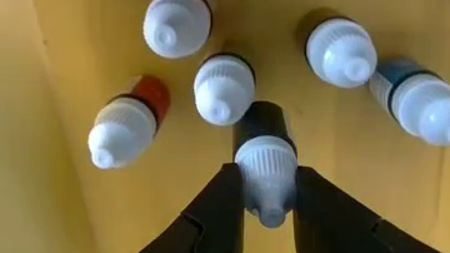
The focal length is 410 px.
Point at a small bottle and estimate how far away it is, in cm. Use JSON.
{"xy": [421, 102], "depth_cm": 11.2}
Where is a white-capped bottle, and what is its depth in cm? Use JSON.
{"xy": [178, 24], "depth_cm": 9.9}
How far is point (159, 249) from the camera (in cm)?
6.3
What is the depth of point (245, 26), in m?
0.142
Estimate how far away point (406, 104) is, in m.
0.116
